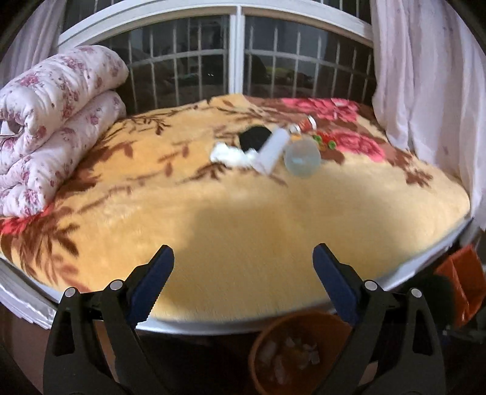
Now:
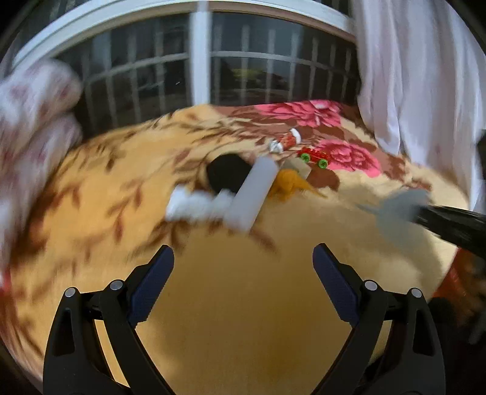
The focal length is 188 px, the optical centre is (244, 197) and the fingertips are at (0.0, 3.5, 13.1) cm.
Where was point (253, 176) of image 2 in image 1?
[274, 140]
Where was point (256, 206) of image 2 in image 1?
[275, 160]
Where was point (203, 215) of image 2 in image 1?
[237, 162]
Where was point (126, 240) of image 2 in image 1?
[175, 175]
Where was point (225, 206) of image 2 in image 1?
[252, 158]
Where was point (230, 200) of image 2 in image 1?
[256, 155]
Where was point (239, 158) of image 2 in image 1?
[265, 128]
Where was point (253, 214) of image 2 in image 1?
[271, 163]
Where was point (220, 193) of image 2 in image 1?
[249, 150]
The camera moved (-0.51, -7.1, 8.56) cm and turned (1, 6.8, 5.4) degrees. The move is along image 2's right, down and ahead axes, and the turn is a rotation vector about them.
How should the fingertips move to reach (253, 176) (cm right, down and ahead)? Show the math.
Match in image 1: (274, 140)
Lens distortion: too large to triangulate
Depth by eye ≈ 24.0 cm
Right of the camera = (x - centre x) * depth / focal length = (253 - 244) * 24.0 / 188 = 1.1 cm
Down from the camera = (y - centre y) * depth / focal length = (176 - 197) * 24.0 / 188 = -2.7 cm
From the fingertips = (right, down, depth) - fingertips = (1.1, -2.7, 24.0) - (0.0, 3.5, 13.1) = (1.1, -6.2, 10.9) cm
Between the fingers? no
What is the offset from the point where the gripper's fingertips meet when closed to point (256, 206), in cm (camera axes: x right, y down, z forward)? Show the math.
Match in image 1: (275, 160)
Lens distortion: small
Corrected for the turn = (275, 160) rotated by (-1, -6.8, -5.4) degrees = (249, 162)
Disparity in y = 162 - 206 = -44 px
Pixels from centre = 162 - 197 = -35 px
Depth = (focal length * move down - pixels from centre * move ahead) / disparity = (188 * (-7.1) - (-35) * 8.56) / (-44) = (-1334.8 - (-299.6)) / (-44) = -1035.2 / (-44) = 23.5 cm
Right of the camera = (x - centre x) * depth / focal length = (256 - 244) * 23.5 / 188 = 1.5 cm
Down from the camera = (y - centre y) * depth / focal length = (206 - 197) * 23.5 / 188 = 1.1 cm
From the fingertips = (right, down, depth) - fingertips = (1.5, 1.1, 23.5) - (0.0, 3.5, 13.1) = (1.5, -2.4, 10.4) cm
Between the fingers? no
